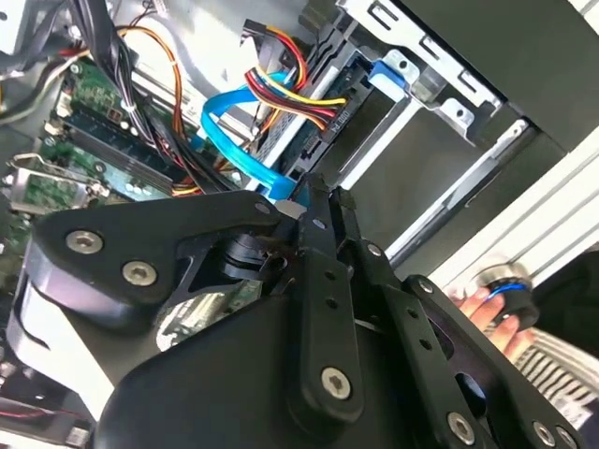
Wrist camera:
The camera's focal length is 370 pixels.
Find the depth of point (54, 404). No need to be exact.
About 31 centimetres
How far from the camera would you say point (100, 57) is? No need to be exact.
About 21 centimetres
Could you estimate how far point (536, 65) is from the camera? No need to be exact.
About 14 centimetres
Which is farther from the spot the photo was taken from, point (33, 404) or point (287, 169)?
Point (33, 404)
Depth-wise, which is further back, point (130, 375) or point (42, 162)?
Point (42, 162)
